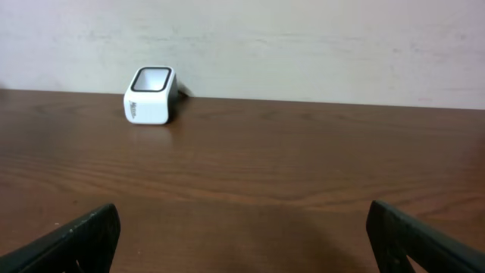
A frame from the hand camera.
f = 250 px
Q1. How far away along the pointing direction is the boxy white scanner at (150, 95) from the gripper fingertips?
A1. 38.6 cm

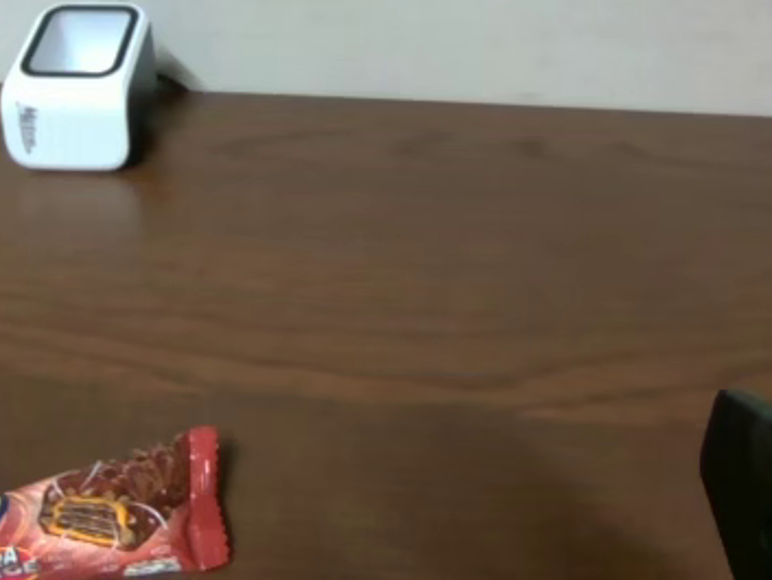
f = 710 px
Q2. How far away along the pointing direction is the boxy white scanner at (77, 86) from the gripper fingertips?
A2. 38.7 cm

